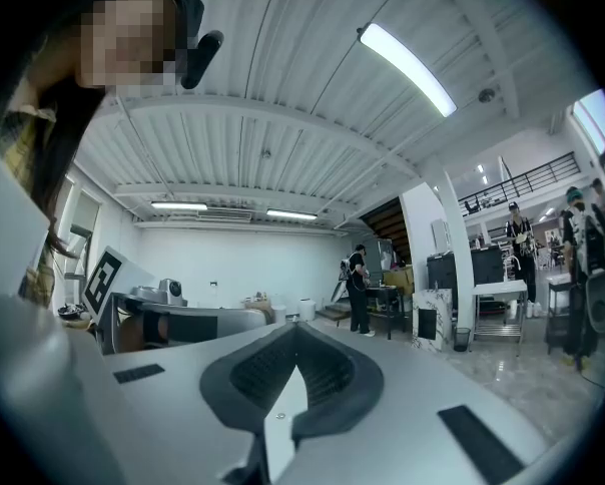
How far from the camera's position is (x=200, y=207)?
2.577m

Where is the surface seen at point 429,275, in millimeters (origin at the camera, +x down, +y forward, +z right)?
(560, 2202, 2265)

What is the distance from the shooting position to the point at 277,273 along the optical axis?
13.557 feet

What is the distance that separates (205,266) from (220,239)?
790mm

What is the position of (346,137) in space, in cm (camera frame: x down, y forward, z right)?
(-123.6, 155.0, 51.5)

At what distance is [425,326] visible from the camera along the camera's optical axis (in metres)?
1.559

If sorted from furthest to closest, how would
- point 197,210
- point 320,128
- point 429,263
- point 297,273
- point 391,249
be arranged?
point 297,273 → point 391,249 → point 197,210 → point 429,263 → point 320,128

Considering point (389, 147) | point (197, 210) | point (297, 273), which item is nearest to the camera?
point (389, 147)

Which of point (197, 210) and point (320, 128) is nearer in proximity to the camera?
point (320, 128)

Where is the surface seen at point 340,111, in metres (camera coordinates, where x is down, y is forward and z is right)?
(-1.464, 1.369, 0.423)

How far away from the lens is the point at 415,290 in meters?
2.323

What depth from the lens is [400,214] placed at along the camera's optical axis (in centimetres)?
337.3

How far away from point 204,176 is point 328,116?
214.0 cm

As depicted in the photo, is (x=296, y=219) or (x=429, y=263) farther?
(x=296, y=219)

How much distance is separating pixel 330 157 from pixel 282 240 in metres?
2.790

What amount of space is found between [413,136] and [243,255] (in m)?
4.186

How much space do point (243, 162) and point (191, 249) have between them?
2.748 metres

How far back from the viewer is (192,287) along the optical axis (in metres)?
3.200

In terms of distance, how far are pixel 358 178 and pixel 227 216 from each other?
280.4 centimetres

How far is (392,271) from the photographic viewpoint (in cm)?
265.3

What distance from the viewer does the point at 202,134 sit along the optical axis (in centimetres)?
144.5

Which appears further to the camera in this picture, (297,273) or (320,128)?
(297,273)

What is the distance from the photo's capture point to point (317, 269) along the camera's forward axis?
15.174ft
